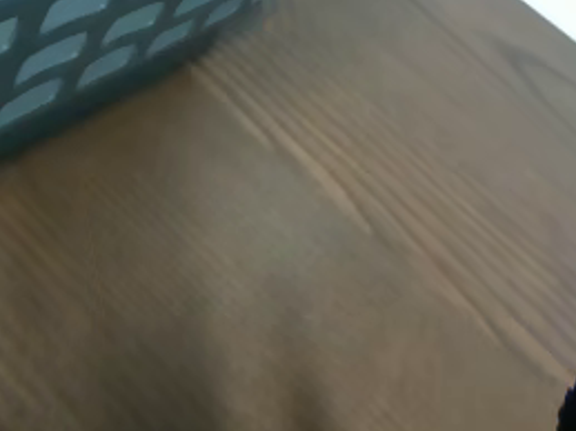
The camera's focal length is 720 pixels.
Looking through the camera, point (47, 7) is about 172 millimeters away.
A string stretched from point (154, 421) to point (525, 221) would measure 248 millimeters.
Depth-wise, of point (156, 143) and point (472, 169), the nearer is point (156, 143).
Along the camera's viewing axis, point (261, 416) is 260 millimeters out.
Of point (154, 421) and point (525, 221), the lower depth value goes to point (154, 421).
The camera is separated from point (345, 81) by 401 millimeters.
The distance separating point (472, 169) and point (261, 416) is roughly 211 millimeters.
